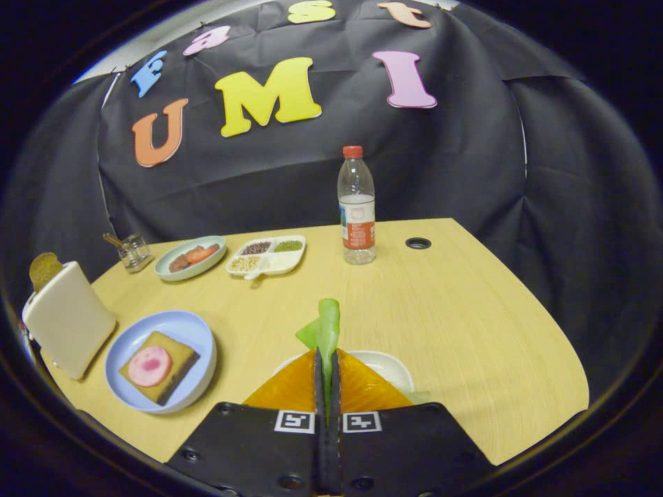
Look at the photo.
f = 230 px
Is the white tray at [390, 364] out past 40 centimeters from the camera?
no

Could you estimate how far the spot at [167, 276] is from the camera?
39.7 centimeters, roughly.

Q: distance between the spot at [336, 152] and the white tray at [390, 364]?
My estimate is 64.3 centimeters.

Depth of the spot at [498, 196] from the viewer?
That's 60.0 centimeters.

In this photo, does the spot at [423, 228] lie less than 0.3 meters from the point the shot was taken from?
no

